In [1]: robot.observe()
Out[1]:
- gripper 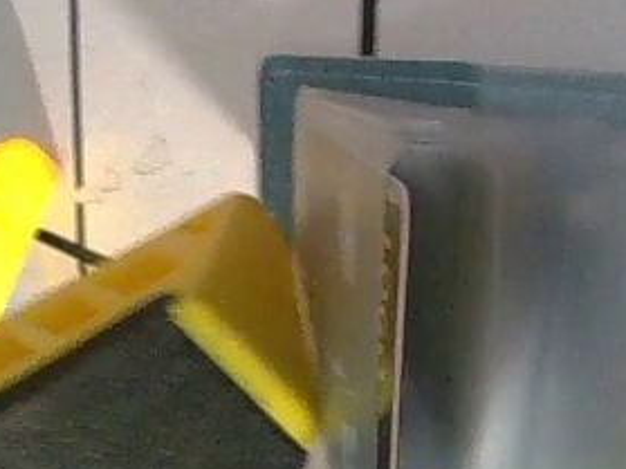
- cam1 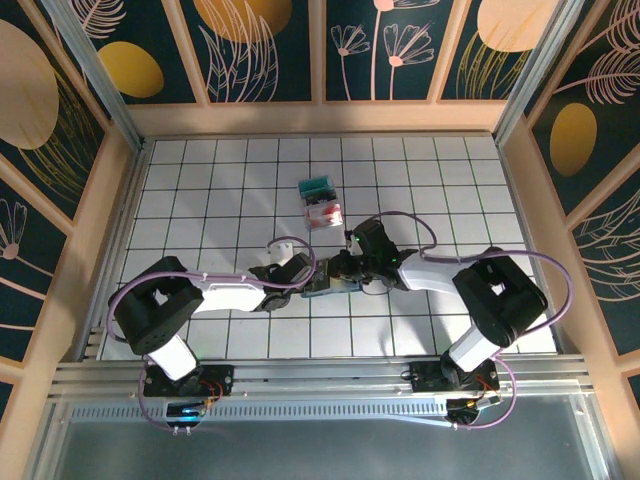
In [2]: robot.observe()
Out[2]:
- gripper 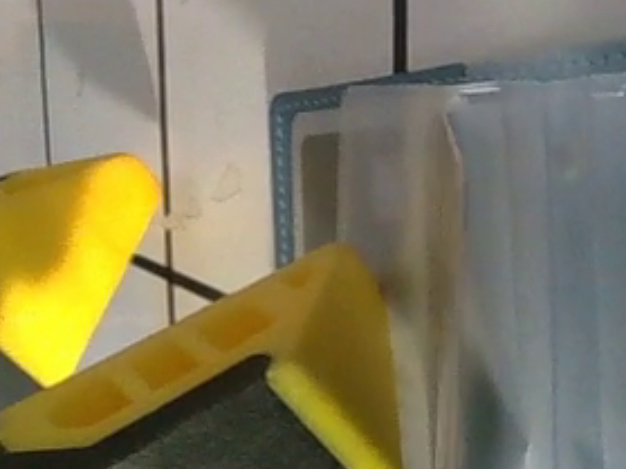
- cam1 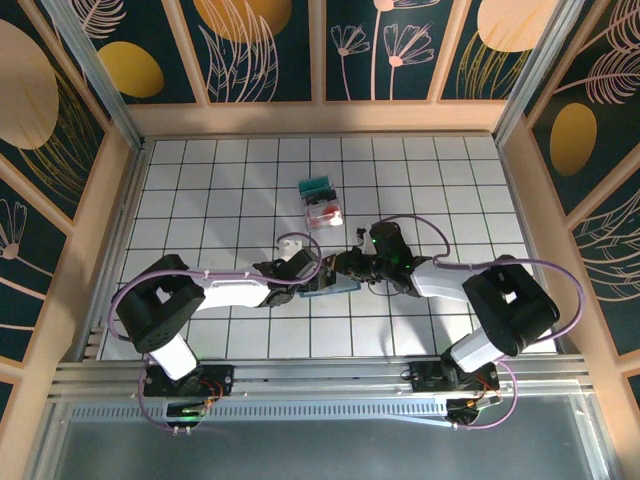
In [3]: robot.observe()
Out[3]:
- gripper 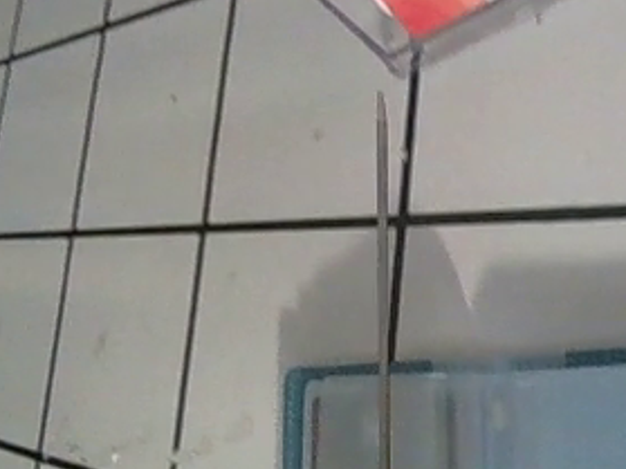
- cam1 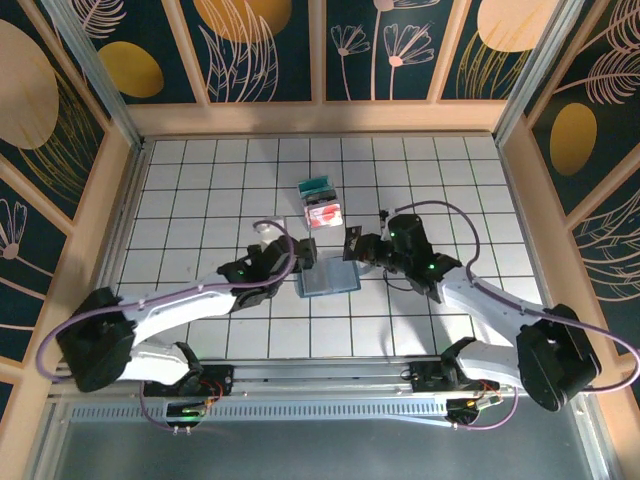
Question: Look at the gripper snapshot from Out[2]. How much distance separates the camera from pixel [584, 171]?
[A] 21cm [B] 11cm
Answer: [B]

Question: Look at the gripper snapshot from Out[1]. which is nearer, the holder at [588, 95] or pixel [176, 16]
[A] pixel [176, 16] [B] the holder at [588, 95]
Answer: [B]

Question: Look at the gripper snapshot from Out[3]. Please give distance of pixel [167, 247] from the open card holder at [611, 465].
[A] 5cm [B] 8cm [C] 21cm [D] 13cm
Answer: [C]

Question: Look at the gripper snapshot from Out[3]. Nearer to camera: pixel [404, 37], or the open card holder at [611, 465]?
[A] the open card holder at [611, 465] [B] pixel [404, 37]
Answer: [A]

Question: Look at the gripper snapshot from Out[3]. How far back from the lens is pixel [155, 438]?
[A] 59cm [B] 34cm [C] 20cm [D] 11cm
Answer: [B]

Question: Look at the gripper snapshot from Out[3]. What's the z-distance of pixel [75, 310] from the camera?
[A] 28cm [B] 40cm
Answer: [B]

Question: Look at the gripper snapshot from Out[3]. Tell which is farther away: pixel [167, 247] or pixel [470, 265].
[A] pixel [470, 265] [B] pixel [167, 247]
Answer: [B]

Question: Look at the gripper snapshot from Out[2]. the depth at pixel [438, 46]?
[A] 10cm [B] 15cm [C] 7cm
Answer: [B]

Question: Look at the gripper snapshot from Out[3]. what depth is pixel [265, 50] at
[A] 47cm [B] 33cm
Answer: [B]

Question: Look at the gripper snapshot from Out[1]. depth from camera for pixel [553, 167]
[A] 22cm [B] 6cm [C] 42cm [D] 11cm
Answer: [D]

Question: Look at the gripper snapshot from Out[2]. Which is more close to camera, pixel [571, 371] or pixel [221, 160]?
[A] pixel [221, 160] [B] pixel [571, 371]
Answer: [B]

